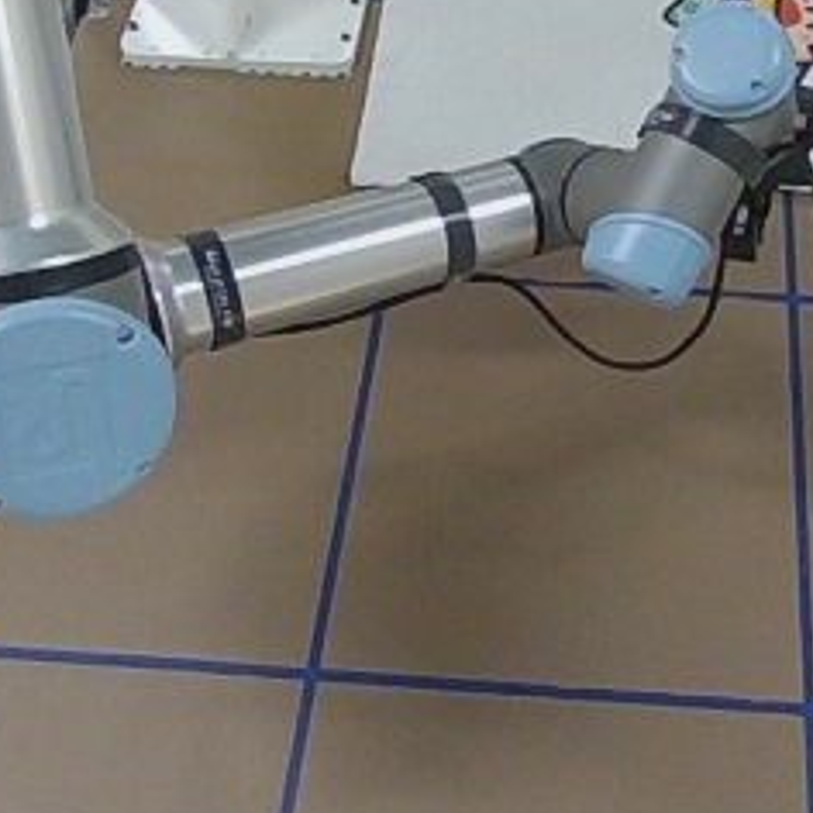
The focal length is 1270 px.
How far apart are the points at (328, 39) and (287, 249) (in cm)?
65.8
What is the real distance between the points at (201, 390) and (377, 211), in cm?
41.3
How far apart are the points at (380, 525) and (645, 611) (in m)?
0.24
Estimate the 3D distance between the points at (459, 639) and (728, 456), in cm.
28.8
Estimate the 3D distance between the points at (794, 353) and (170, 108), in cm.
71.7
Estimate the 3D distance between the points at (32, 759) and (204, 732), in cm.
13.1
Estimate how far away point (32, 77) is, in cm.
60.6
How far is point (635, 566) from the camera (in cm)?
107.6
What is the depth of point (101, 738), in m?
0.99
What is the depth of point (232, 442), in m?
1.15
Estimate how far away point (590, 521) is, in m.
1.10
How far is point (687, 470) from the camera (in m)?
1.13
